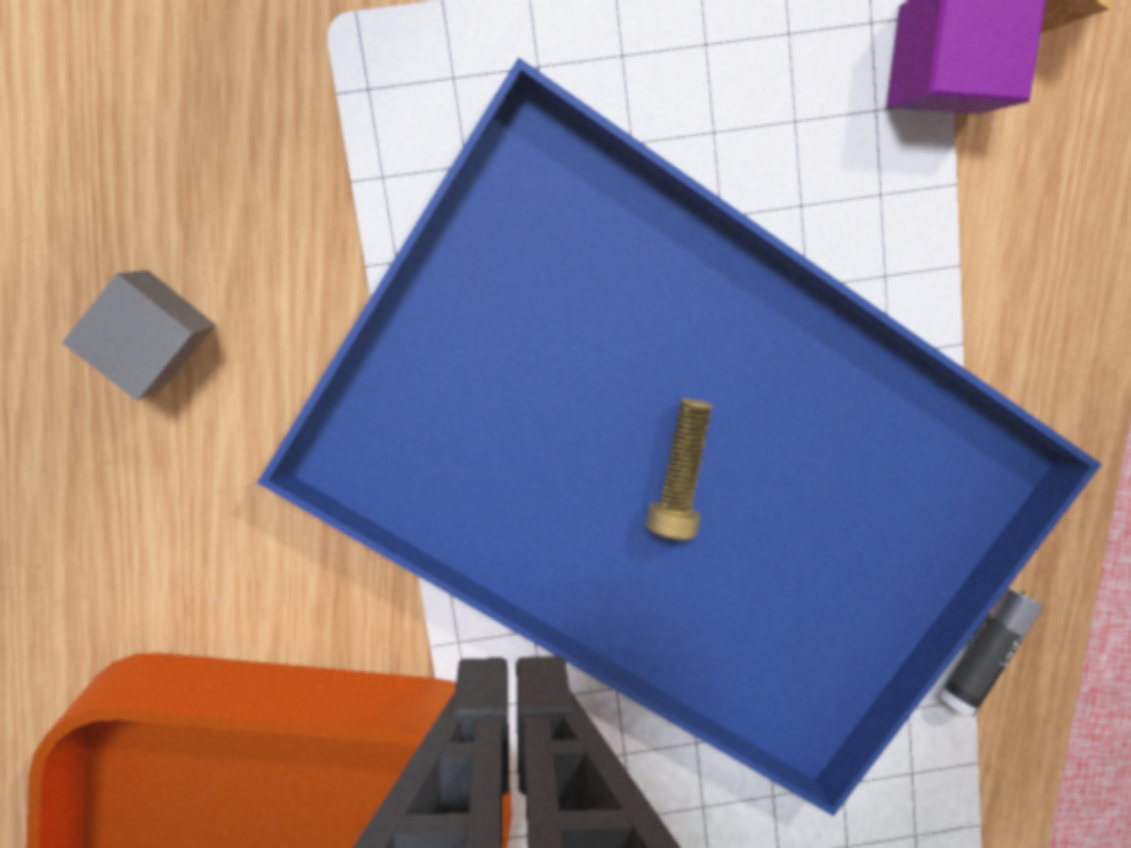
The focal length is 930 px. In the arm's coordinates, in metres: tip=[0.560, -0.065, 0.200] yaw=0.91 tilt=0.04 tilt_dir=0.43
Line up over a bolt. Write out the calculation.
Bolt: pixel (682, 475)
Going straight down, the gripper lands at: (488, 427)
Gap right in the image ≈ 0.066 m
Gap up in the image ≈ -0.015 m
Image right, in the arm's axes = (cos(yaw), sin(yaw)) = (cos(0.91), sin(0.91)) = (0.614, 0.790)
Image up, in the arm's axes = (-sin(yaw), cos(yaw)) = (-0.790, 0.614)
Move = gap right × image right + gap up × image up = 0.066 × (0.614, 0.790) + (-0.015) × (-0.790, 0.614) = (0.052, 0.043) m
New position = tip + move = (0.560, -0.065) + (0.052, 0.043) = (0.612, -0.022) m
Length of the move = √(0.052² + 0.043²) = 0.067 m
Lined up before the move (within 0.02 m)? 0.067 ≥ 0.02, so no
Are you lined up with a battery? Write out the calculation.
Battery: pixel (990, 652)
Going straight down, the gripper lands at: (488, 427)
Gap right in the image ≈ 0.185 m
Gap up in the image ≈ -0.088 m
Image right, in the arm's axes = (cos(yaw), sin(yaw)) = (cos(0.91), sin(0.91)) = (0.614, 0.790)
Image up, in the arm's axes = (-sin(yaw), cos(yaw)) = (-0.790, 0.614)
Move = gap right × image right + gap up × image up = 0.185 × (0.614, 0.790) + (-0.088) × (-0.790, 0.614) = (0.183, 0.092) m
New position = tip + move = (0.560, -0.065) + (0.183, 0.092) = (0.743, 0.027) m
Length of the move = √(0.183² + 0.092²) = 0.205 m
Lined up (within 0.02 m)? 0.205 ≥ 0.02, so no
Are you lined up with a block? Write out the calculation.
Block: pixel (138, 333)
Going straight down, the gripper lands at: (488, 427)
Gap right in the image ≈ -0.109 m
Gap up in the image ≈ 0.037 m
Image right, in the arm's axes = (cos(yaw), sin(yaw)) = (cos(0.91), sin(0.91)) = (0.614, 0.790)
Image up, in the arm's axes = (-sin(yaw), cos(yaw)) = (-0.790, 0.614)
Move = gap right × image right + gap up × image up = -0.109 × (0.614, 0.790) + 0.037 × (-0.790, 0.614) = (-0.096, -0.063) m
New position = tip + move = (0.560, -0.065) + (-0.096, -0.063) = (0.464, -0.128) m
Length of the move = √((-0.096)² + (-0.063)²) = 0.115 m
Lined up (within 0.02 m)? 0.115 ≥ 0.02, so no
